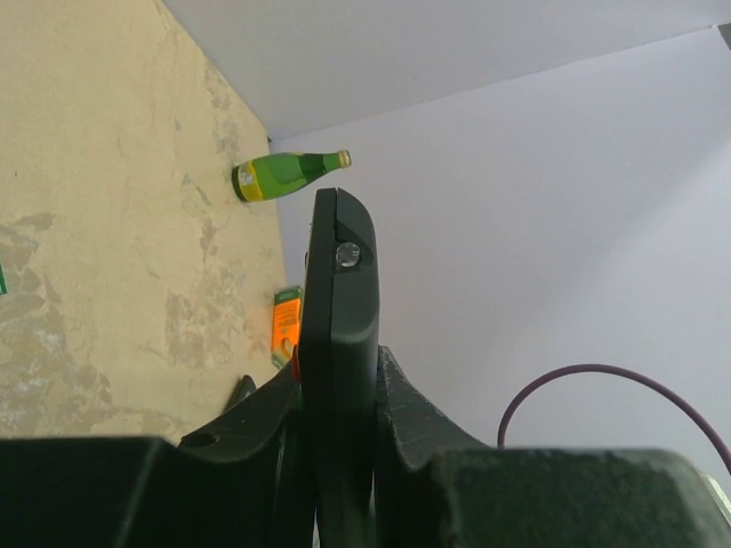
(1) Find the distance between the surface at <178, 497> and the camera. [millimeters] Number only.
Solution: 36
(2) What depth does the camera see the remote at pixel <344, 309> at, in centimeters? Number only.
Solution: 7.7
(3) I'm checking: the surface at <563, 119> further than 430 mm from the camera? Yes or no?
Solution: yes
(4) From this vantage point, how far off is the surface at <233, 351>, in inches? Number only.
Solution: 23.4
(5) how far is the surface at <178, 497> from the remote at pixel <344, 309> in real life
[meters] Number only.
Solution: 0.045
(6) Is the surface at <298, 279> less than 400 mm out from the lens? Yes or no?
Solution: no
